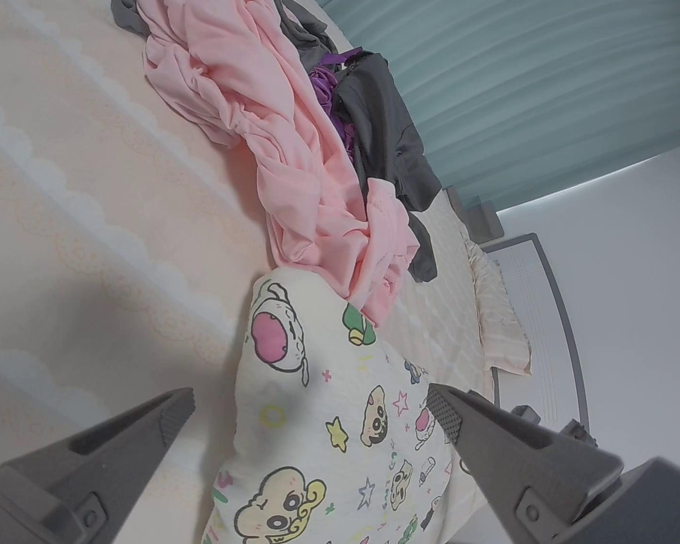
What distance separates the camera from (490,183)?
5.242 feet

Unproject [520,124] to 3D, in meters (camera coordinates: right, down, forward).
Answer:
(1.084, -0.843, 1.172)

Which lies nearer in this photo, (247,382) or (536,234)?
(247,382)

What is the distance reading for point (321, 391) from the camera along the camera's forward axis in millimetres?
135

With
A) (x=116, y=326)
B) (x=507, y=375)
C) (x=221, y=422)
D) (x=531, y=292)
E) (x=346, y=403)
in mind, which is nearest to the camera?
(x=116, y=326)

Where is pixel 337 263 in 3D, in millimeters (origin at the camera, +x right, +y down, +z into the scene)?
(-2, -6, 167)

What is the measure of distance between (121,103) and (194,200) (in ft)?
0.284

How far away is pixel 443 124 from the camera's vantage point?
50.09 inches

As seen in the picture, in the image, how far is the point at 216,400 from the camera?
119 mm

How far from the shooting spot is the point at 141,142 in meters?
0.115

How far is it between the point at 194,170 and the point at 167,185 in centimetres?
2.5

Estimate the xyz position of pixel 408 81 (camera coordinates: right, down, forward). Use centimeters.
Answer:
(38.0, -98.7, 110.2)

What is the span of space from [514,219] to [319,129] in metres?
1.912

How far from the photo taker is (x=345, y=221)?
17.0 cm

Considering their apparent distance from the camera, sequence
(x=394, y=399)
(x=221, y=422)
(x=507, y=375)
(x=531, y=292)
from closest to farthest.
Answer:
(x=221, y=422) → (x=394, y=399) → (x=507, y=375) → (x=531, y=292)

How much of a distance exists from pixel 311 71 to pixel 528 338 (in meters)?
1.495

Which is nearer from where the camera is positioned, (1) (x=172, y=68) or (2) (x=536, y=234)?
(1) (x=172, y=68)

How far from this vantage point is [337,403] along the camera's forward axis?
142 mm

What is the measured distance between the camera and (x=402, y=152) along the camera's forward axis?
0.327 m

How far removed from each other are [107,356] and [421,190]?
39.0cm

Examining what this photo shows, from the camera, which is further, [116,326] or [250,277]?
[250,277]

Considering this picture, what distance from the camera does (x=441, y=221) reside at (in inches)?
34.43

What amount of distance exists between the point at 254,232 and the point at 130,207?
86 millimetres
